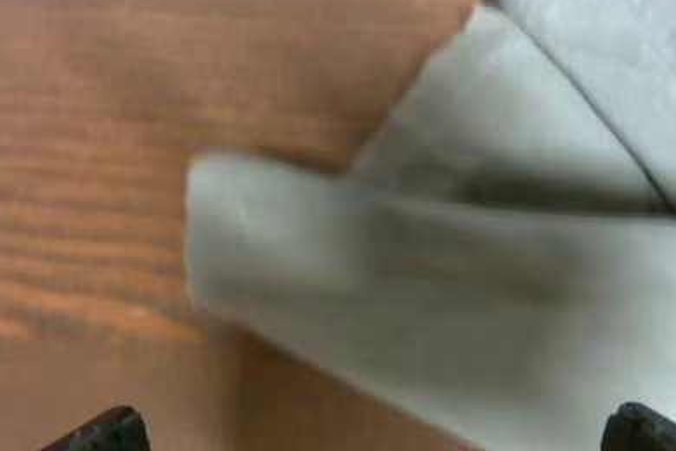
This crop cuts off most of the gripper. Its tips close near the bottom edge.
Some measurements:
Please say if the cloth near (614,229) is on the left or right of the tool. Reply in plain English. It's right for the cloth.
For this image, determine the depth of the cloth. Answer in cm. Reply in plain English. I'd say 21.7 cm.
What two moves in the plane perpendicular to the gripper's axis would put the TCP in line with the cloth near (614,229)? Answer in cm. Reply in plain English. Move 9.1 cm to the right and 2.1 cm down.
